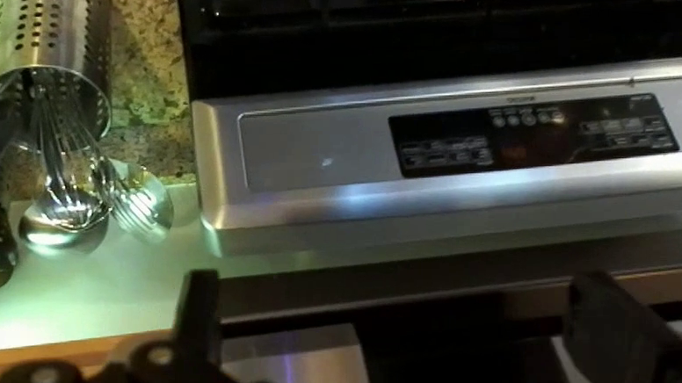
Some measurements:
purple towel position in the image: not in this picture
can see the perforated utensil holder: YES
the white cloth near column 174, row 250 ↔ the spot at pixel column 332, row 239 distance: white cloth not visible
